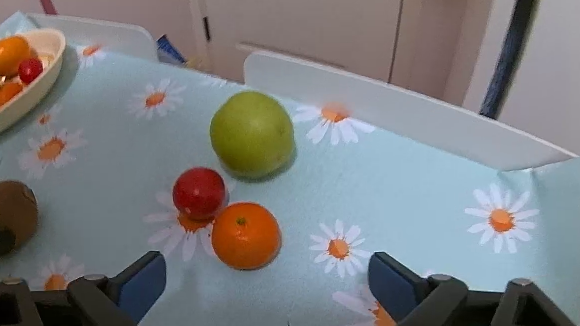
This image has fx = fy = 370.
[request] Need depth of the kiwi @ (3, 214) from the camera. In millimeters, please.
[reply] approximately 198mm
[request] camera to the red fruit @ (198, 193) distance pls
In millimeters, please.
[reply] approximately 212mm
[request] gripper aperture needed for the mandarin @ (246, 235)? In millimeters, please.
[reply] approximately 37mm
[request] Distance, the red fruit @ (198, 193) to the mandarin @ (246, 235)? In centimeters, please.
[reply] approximately 4.4cm
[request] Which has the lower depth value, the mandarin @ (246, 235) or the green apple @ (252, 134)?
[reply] the mandarin
